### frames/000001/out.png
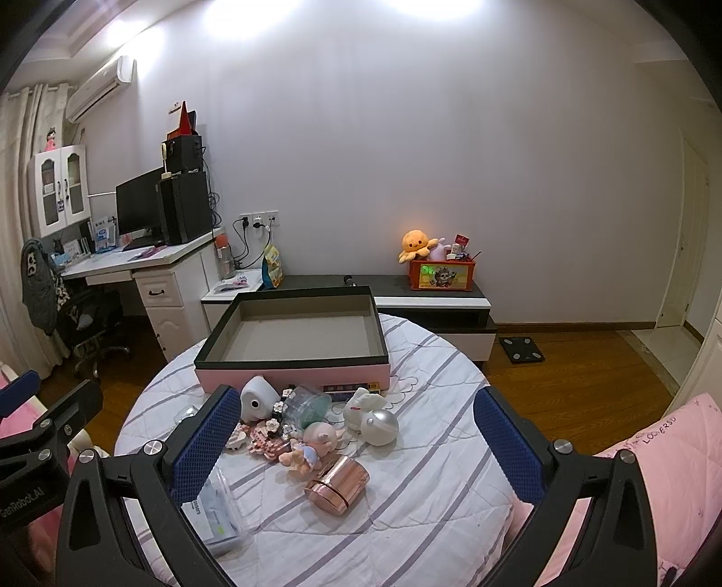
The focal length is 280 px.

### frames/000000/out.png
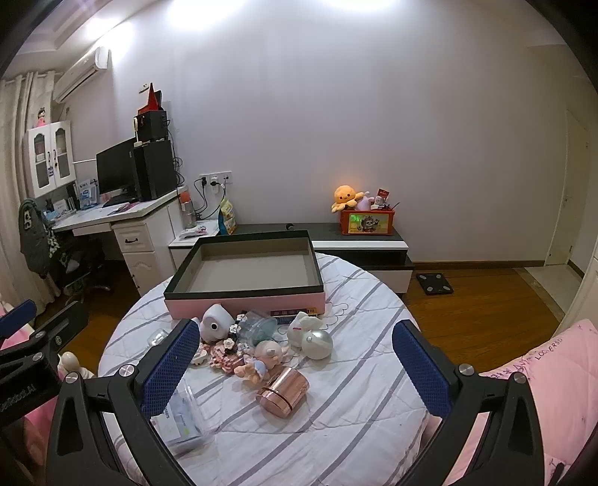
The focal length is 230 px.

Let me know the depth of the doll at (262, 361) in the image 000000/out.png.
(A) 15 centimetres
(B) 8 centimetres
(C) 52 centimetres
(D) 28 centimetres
(D)
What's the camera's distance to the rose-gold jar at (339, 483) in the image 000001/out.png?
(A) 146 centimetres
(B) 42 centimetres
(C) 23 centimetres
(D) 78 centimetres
(C)
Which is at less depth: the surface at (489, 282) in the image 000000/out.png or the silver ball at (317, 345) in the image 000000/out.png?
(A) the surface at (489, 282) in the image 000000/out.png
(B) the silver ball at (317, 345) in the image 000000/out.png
(B)
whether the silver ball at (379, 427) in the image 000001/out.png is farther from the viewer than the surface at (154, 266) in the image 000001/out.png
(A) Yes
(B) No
(B)
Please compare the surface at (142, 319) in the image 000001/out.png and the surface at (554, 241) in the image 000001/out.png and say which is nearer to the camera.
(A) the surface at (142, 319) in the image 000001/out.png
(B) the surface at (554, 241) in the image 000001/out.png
(B)
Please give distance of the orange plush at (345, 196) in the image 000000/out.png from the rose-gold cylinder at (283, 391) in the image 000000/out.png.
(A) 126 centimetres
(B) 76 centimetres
(A)
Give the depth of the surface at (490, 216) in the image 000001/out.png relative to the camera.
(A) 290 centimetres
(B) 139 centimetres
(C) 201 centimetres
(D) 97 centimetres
(B)
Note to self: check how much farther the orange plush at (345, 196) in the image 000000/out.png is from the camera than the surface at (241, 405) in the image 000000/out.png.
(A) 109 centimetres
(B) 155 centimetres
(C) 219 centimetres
(A)
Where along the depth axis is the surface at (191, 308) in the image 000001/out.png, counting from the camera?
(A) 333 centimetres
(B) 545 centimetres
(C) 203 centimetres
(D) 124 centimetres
(D)
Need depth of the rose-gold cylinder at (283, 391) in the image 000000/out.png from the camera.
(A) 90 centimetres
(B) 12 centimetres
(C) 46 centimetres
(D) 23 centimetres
(D)
